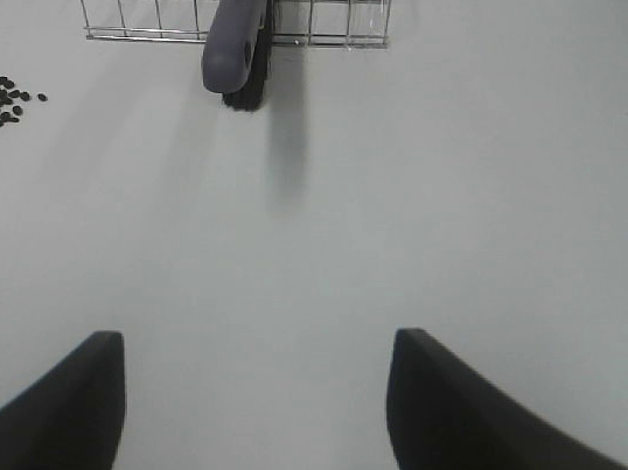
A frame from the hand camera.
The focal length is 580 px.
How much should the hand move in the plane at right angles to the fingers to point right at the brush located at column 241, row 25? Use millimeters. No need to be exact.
left: 3 and up: 56
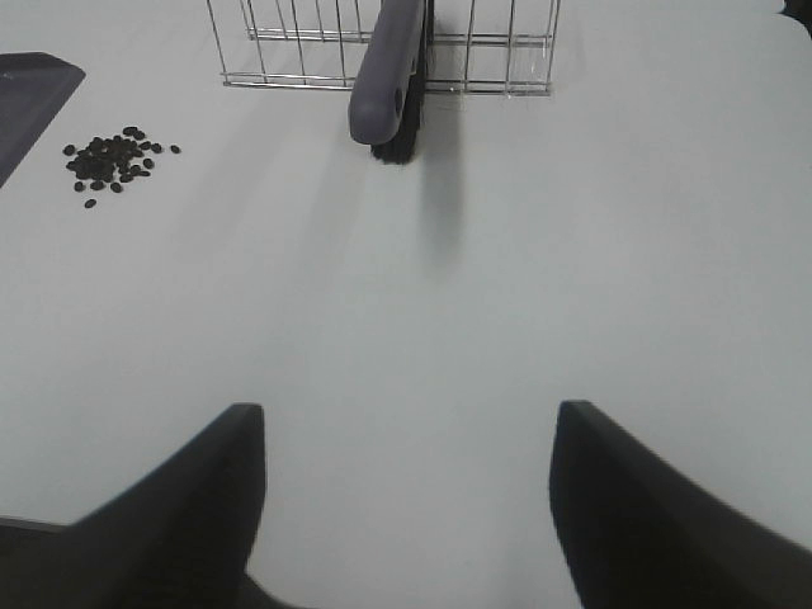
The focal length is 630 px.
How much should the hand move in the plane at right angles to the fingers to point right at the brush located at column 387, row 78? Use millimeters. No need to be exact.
left: 5 and up: 52
